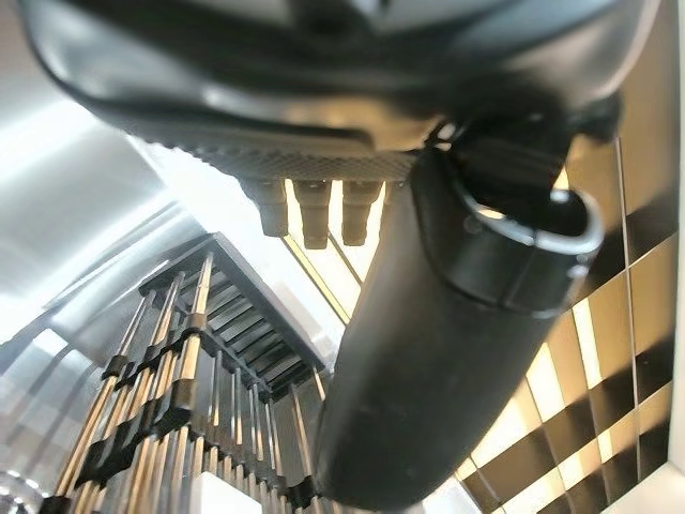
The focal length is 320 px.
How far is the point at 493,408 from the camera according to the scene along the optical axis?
0.069 meters

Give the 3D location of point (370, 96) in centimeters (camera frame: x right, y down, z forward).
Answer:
(0.2, -2.9, 5.4)

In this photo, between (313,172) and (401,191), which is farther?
(313,172)

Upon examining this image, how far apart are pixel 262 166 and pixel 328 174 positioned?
0.054 feet

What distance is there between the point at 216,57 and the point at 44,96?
0.339 m

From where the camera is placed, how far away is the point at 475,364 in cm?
6.2

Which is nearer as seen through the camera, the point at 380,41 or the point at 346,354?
the point at 380,41

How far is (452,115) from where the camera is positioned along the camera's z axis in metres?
0.055

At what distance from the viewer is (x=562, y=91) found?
0.169ft

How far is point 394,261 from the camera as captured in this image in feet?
0.205

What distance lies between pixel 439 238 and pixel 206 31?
4.7cm

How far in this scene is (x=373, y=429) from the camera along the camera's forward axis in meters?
0.075

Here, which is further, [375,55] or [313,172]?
[313,172]

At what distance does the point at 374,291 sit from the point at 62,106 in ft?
1.162

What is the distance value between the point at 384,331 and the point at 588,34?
5.8 centimetres

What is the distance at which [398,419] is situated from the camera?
71mm

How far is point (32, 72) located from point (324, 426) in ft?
1.199

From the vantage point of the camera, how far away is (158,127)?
0.207 feet

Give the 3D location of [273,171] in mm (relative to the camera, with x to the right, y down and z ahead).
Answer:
(-21, -26, 84)

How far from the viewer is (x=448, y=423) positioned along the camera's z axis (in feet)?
0.226

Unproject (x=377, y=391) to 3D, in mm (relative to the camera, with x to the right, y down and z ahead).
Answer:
(4, 26, 72)
